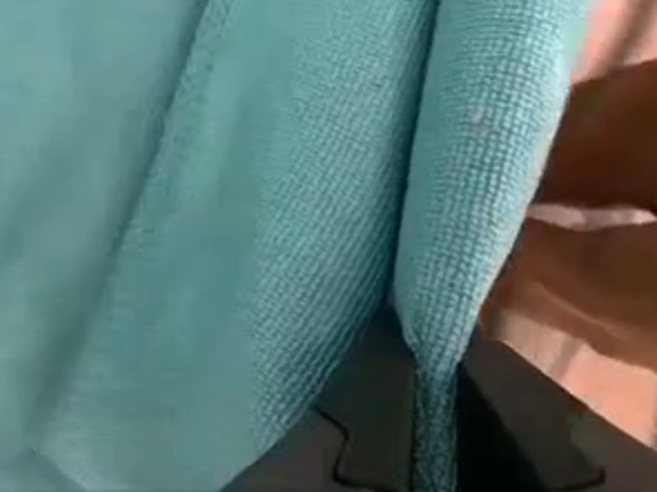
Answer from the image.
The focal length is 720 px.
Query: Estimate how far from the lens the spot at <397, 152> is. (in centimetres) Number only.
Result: 10.5
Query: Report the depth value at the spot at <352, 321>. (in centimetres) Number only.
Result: 10.6
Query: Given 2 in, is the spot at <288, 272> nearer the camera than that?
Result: nope
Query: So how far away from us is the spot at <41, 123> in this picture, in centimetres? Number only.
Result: 13.6
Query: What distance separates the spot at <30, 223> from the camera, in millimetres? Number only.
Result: 138
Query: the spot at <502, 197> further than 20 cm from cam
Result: nope
